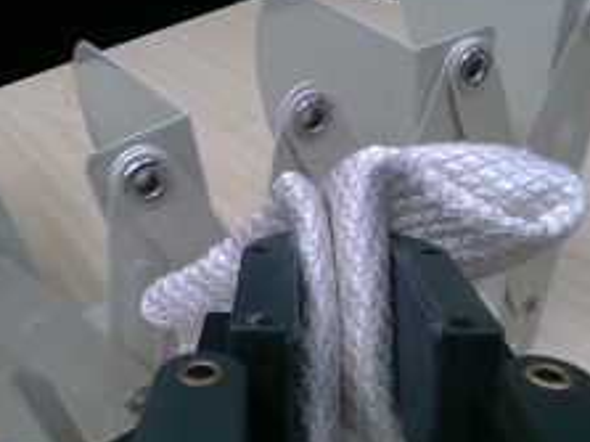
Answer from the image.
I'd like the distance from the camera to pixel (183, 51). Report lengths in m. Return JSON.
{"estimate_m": 0.555}

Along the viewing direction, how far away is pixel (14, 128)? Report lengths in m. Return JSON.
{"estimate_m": 0.460}

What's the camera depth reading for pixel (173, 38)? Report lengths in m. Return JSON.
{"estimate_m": 0.587}

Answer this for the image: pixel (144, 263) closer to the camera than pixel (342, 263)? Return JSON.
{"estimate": false}

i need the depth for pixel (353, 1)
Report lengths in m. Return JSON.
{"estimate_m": 0.620}

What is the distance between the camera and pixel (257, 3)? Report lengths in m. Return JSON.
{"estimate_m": 0.644}

